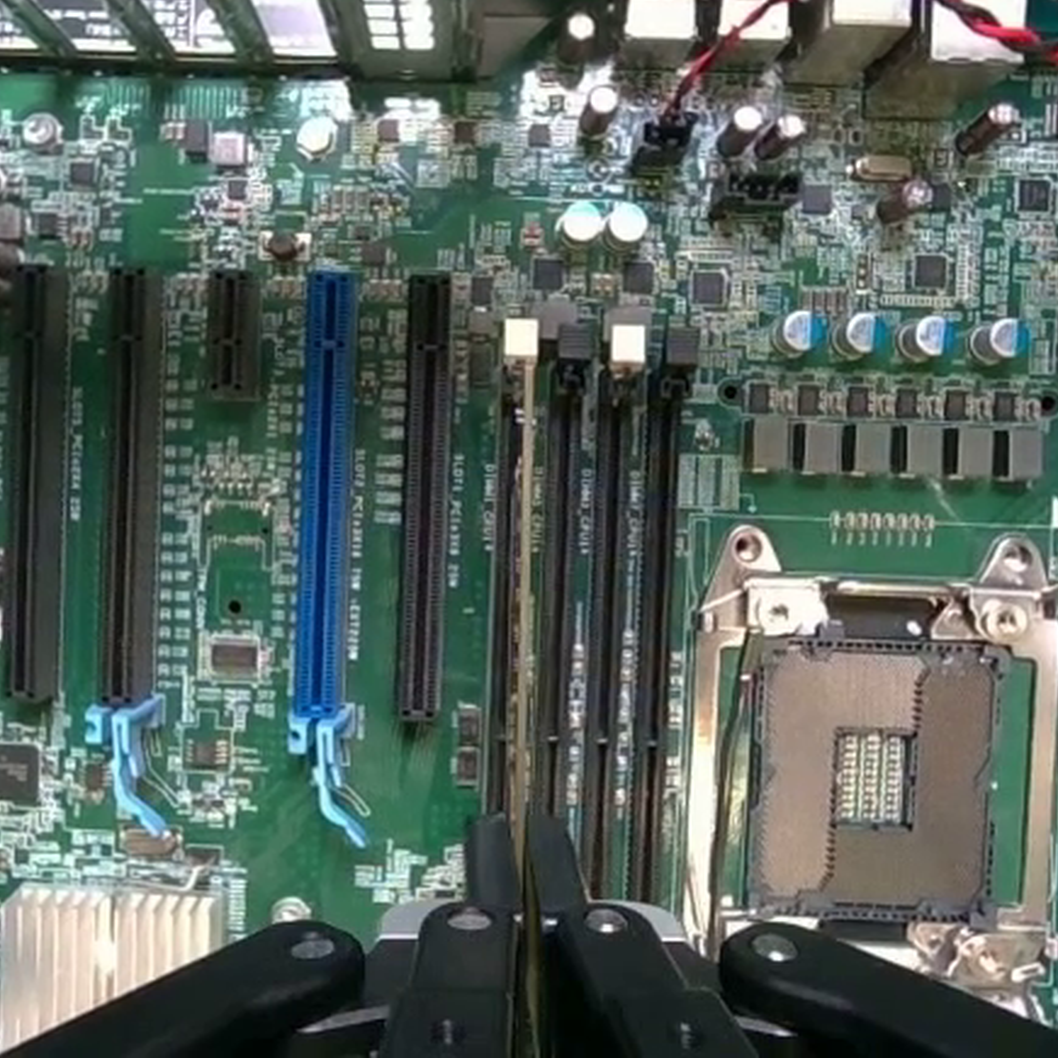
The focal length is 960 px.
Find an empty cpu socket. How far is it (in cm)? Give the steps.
Position in the image: (876, 769)
Opposite edges: (870, 917), (881, 643)
Apparent span = sqrt((881 - 870)^2 + (917 - 643)^2) = 274 px
Actual span: about 5.8 cm
Depth = focal length * actual span / apparent span = 960 * 5.8 / 274 = 20.3 cm
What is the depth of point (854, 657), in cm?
20.0
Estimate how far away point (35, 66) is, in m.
0.202
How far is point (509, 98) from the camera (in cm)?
20.2
